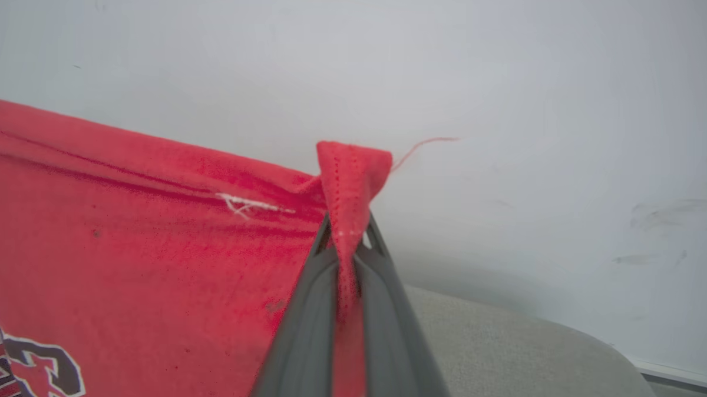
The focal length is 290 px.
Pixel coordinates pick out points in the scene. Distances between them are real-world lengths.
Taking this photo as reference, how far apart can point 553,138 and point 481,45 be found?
0.141 m

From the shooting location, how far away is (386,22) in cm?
29.0

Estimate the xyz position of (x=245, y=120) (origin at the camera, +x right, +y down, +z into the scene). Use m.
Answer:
(-0.151, -0.110, 0.400)

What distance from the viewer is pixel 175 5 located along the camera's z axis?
12.37 inches

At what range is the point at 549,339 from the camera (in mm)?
326

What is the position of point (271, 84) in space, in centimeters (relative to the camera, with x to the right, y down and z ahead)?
(-10.3, -14.3, 35.7)

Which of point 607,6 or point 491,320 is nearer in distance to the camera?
point 607,6

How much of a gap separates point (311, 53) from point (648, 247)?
1.737ft

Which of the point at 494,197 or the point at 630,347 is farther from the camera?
the point at 630,347

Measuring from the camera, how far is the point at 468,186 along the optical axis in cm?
40.1

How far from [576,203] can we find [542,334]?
0.586 ft

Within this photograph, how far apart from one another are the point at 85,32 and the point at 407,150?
18.04 inches

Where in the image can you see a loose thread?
(424, 142)

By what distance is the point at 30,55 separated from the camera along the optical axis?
1.296ft

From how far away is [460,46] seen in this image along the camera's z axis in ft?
0.956

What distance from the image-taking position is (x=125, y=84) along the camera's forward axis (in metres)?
0.400

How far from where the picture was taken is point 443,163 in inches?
15.17

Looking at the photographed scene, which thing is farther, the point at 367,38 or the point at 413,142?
the point at 413,142
